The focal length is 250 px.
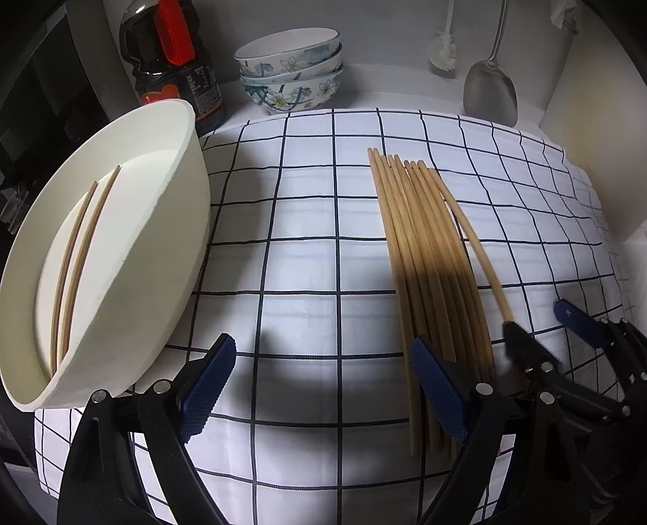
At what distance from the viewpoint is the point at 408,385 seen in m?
0.122

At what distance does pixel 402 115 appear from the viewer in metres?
0.211

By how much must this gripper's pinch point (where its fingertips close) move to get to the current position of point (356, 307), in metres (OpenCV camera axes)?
(0.020, -0.013, 0.014)

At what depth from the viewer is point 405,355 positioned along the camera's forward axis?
13.0 centimetres

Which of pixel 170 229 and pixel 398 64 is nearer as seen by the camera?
pixel 170 229

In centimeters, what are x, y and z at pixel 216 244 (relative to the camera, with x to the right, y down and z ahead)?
(-7.8, -1.9, 17.0)

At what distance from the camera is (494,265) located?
0.500 ft

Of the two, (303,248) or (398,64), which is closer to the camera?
(303,248)

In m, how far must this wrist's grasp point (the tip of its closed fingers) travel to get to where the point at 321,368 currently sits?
0.019

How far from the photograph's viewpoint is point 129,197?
17.3 cm

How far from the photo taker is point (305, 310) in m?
0.145

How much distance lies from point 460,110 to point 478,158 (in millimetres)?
146

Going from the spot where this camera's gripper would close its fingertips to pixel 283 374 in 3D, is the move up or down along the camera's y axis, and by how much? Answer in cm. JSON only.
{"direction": "down", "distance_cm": 2.3}

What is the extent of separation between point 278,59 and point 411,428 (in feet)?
0.971

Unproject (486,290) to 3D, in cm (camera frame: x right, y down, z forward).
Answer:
(11.2, 1.4, 14.4)

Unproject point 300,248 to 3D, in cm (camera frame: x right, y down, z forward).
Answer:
(-1.6, -1.5, 16.4)

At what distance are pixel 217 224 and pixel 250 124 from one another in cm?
12.7

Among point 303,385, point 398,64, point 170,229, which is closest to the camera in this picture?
point 170,229

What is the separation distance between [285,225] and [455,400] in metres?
0.149

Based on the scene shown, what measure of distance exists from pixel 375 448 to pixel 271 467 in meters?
0.058

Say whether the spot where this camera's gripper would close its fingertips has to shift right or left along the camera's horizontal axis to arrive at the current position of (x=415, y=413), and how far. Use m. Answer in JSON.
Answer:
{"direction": "right", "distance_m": 0.051}

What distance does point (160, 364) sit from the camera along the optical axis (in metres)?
0.129

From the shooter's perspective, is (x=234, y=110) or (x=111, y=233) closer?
(x=111, y=233)

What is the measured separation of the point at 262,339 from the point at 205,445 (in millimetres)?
77

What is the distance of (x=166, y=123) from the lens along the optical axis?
169mm

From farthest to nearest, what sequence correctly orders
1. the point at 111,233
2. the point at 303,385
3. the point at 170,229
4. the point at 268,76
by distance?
1. the point at 268,76
2. the point at 111,233
3. the point at 303,385
4. the point at 170,229

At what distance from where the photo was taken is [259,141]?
21.2 centimetres
